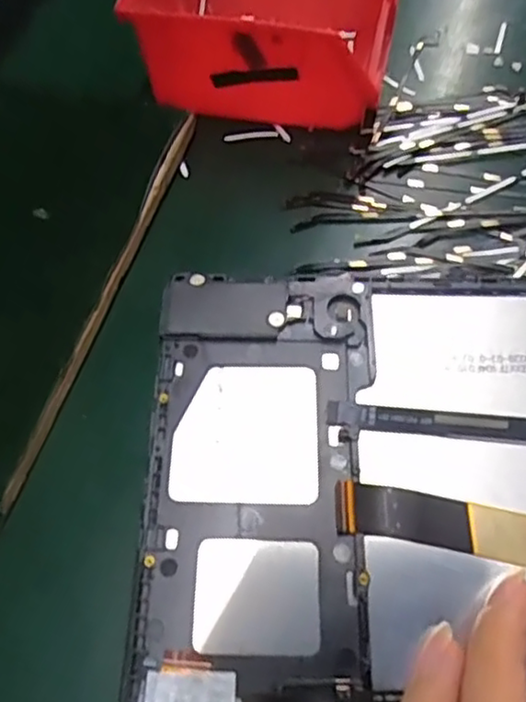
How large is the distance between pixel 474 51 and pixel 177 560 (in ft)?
1.23

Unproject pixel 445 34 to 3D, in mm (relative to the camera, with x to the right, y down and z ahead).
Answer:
(119, -207, 422)

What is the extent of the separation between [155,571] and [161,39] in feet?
0.92

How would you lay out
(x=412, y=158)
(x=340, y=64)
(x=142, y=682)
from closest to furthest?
(x=142, y=682)
(x=340, y=64)
(x=412, y=158)

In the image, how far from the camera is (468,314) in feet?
0.70

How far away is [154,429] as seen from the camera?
0.19 metres

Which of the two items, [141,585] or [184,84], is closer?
[141,585]

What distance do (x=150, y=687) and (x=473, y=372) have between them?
0.12m

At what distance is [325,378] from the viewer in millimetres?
201

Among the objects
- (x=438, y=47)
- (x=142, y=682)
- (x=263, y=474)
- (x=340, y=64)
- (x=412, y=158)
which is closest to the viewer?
(x=142, y=682)

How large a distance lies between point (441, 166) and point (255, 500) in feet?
0.83

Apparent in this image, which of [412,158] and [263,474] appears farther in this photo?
[412,158]

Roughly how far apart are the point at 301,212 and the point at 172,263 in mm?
75

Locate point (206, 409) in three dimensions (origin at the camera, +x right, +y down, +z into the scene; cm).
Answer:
(-1.7, 1.7, 19.6)

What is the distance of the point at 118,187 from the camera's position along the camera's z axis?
0.35 m

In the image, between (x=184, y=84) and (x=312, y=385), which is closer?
(x=312, y=385)

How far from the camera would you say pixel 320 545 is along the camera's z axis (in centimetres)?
17.8

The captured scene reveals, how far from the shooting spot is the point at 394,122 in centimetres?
38.4

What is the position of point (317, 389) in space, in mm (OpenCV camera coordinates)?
(17, 11, 199)

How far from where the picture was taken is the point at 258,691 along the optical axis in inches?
6.33

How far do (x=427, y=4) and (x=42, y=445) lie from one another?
383 millimetres

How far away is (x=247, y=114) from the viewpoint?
1.260ft

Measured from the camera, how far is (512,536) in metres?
0.18
